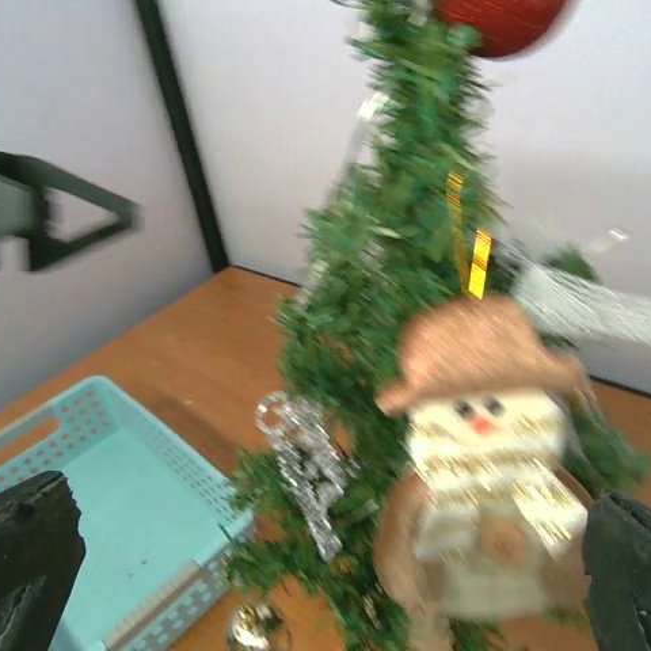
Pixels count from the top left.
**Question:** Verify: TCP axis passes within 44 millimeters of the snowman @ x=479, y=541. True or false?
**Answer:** false

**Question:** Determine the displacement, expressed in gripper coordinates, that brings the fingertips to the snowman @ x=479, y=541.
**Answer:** It's 50 millimeters right, 79 millimeters down and 58 millimeters forward in the gripper's frame.

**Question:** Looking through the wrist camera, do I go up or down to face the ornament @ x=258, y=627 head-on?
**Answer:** Down from the camera's view.

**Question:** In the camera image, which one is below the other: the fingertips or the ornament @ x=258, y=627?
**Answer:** In the camera image, the ornament @ x=258, y=627 is below the fingertips.

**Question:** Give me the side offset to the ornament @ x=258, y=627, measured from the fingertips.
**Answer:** I'd say 44 millimeters left.

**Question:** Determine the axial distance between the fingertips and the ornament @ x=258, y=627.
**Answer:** The ornament @ x=258, y=627: 118 millimeters.

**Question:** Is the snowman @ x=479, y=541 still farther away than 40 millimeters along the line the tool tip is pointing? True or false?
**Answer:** true

